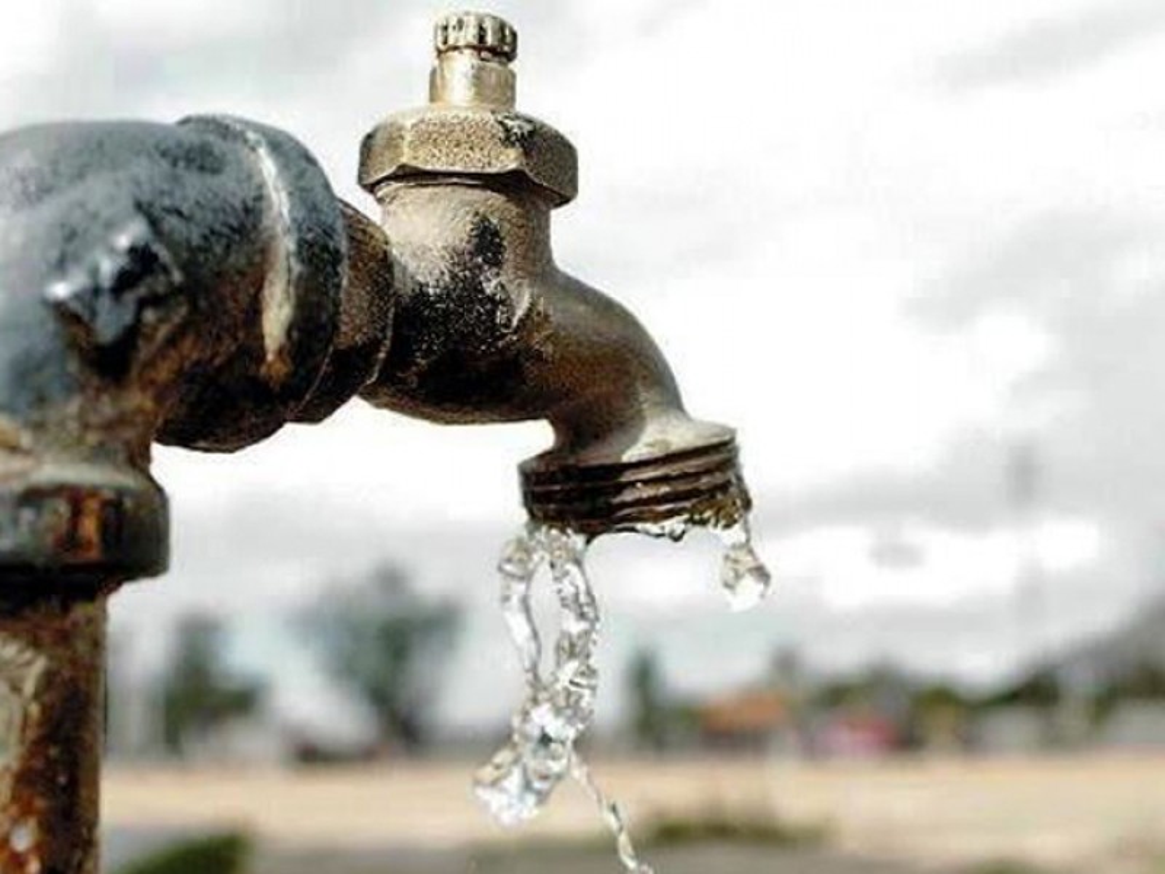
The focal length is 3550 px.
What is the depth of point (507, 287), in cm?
42.9
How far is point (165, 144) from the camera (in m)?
0.367
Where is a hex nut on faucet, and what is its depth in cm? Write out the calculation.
Position in the image: (471, 118)
Edge pixels: (380, 124), (570, 142)
Size in the image = sqrt((570 - 380)^2 + (142 - 124)^2) = 191 px
Physical size: about 2.3 cm
Distance from the camera = focal length * physical size / size in the image = 3550 * 2.3 / 191 = 42.7 cm
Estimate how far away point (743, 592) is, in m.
0.465
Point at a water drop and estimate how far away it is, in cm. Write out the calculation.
Position in the image: (741, 570)
Edge pixels: (734, 525), (750, 609)
Size in the image = sqrt((750 - 734)^2 + (609 - 525)^2) = 86 px
Physical size: about 1.1 cm
Distance from the camera = focal length * physical size / size in the image = 3550 * 1.1 / 86 = 45.4 cm
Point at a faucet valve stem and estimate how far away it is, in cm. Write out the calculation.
Position in the image: (474, 61)
Edge pixels: (472, 12), (475, 105)
Size in the image = sqrt((475 - 472)^2 + (105 - 12)^2) = 93 px
Physical size: about 1.1 cm
Distance from the camera = focal length * physical size / size in the image = 3550 * 1.1 / 93 = 42.0 cm
